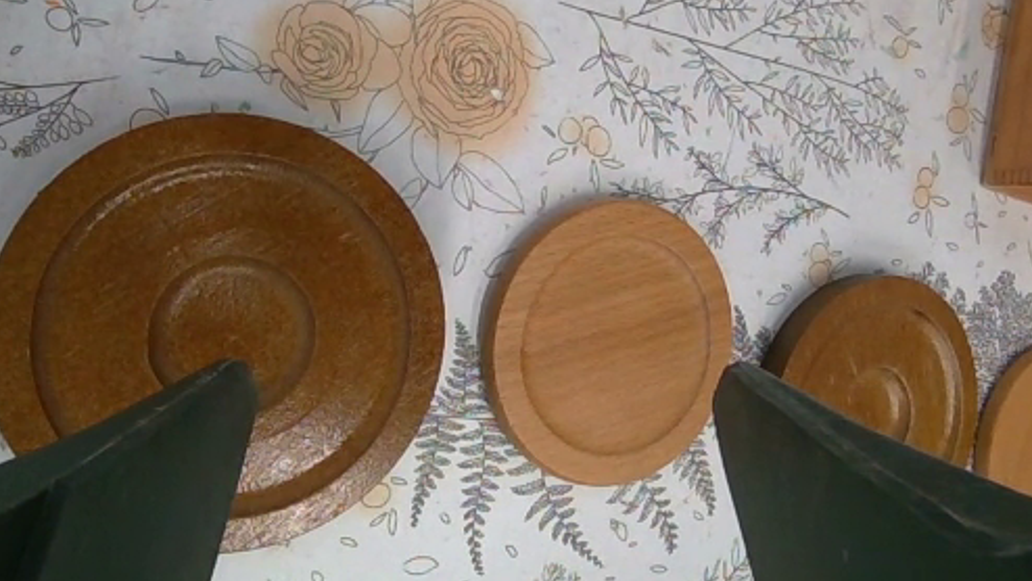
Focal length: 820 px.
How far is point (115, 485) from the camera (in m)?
0.096
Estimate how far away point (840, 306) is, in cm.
28.7
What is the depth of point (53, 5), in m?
0.188
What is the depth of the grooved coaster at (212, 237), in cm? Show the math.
Physical span ~ 10.6 cm
Edges: (20, 223), (422, 412)
Span in pixels = sqrt((422 - 20)**2 + (412 - 223)**2) = 444 px
Distance from the camera = focal length * physical span / span in pixels = 820 * 10.6 / 444 = 19.6 cm
